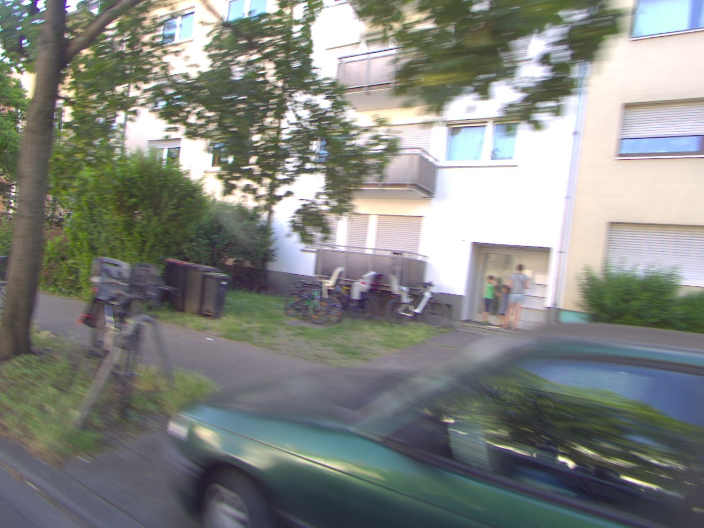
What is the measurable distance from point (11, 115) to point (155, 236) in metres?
14.1

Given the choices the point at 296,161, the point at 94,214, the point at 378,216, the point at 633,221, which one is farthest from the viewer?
the point at 378,216

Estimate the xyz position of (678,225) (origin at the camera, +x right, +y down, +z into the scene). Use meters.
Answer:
(7.36, -0.82, 10.22)

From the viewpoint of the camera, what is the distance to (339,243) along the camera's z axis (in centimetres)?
1450

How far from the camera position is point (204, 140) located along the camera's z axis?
488 cm

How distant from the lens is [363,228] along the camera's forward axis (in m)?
14.2

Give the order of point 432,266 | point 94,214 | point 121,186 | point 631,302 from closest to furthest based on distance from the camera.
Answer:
point 121,186 < point 94,214 < point 631,302 < point 432,266

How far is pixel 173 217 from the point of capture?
876 centimetres

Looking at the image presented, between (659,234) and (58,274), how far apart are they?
1418 centimetres

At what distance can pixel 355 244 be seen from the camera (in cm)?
1430

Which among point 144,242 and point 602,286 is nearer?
point 144,242

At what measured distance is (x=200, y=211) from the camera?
9.05m

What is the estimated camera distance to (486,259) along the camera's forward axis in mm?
14241

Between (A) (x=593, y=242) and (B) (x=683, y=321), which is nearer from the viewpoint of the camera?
(B) (x=683, y=321)

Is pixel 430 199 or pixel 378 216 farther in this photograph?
pixel 378 216

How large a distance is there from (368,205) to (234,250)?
447 centimetres

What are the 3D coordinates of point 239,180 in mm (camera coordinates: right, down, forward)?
(-1751, -1240, 6660)

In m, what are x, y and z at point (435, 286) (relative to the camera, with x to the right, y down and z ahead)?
(2.24, 0.58, 11.77)

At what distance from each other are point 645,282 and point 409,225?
6099 mm

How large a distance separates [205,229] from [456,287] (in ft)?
24.9

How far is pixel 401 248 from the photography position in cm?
1350

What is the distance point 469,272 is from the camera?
12702 mm

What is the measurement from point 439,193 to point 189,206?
7.25 meters
